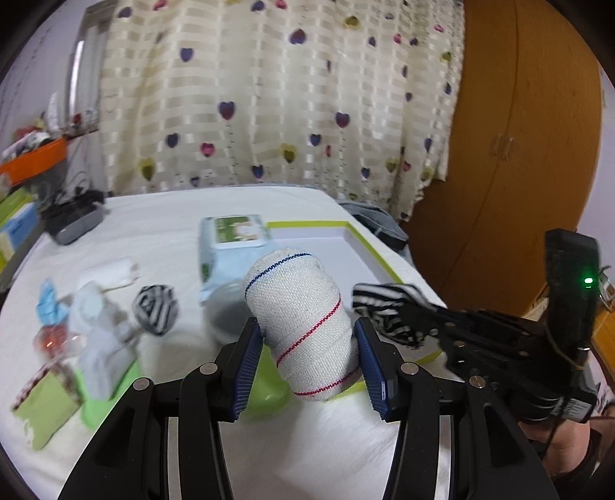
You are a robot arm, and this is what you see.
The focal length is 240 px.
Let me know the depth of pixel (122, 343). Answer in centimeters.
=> 15.5 cm
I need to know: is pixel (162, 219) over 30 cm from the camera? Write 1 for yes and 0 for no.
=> 1
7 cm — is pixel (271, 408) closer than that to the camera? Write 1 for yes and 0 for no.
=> 0
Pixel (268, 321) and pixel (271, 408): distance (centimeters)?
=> 9.4 cm
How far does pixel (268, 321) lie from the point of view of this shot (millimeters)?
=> 106 mm
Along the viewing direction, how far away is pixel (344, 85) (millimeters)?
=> 685 mm
